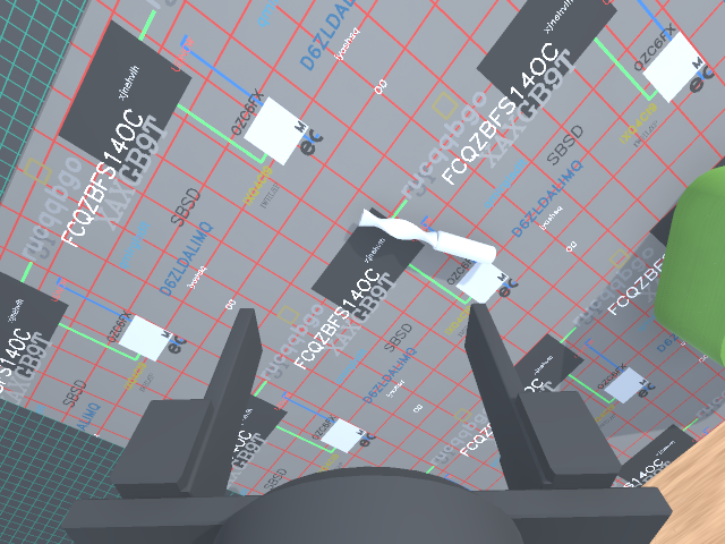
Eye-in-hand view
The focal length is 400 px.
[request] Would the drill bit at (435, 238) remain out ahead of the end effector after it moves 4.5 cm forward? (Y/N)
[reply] Y
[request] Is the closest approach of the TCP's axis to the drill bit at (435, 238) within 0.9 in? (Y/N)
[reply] N
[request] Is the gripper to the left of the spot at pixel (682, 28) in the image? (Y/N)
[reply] Y
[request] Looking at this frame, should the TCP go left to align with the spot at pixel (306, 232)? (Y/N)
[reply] Y
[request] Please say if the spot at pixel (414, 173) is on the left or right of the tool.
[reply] Right
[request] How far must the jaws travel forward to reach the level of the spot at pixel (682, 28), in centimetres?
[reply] 13 cm
